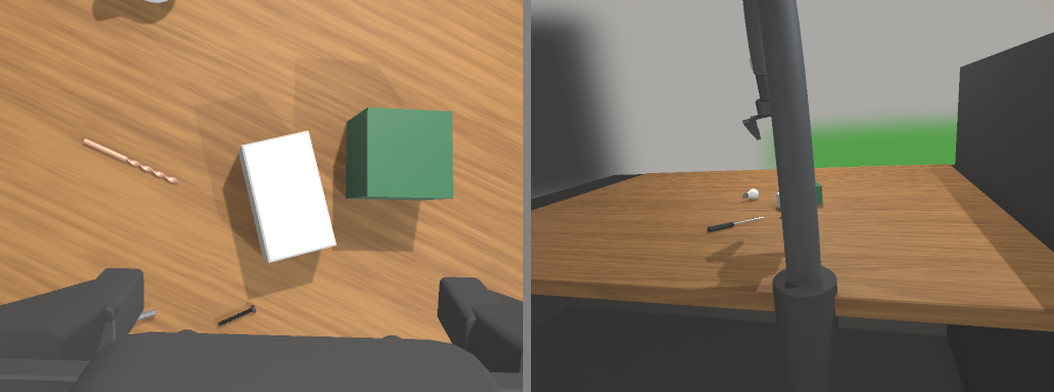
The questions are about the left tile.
line length the block at 286,196 to the bolt at 237,316 = 3 inches
estimated depth of the spot at 499,191 = 14 inches
the spot at 293,172 z distance from camera = 12 inches
